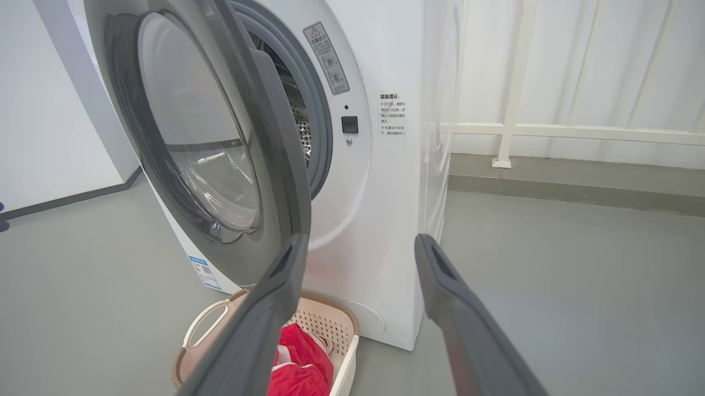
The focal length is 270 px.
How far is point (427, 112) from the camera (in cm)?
30.7
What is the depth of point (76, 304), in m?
0.715
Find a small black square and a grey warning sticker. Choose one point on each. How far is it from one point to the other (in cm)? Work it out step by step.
Small black square: pixel (349, 124), depth ~ 34.3 cm
Grey warning sticker: pixel (326, 58), depth ~ 31.1 cm
Difference in the image plane ~ 7.5 cm
Depth difference = 34.3 - 31.1 = 3.2 cm
Total distance = sqrt(difference in the image plane**2 + depth difference**2) = sqrt(7.5**2 + 3.2**2) = 8.2 cm
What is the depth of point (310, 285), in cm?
51.2
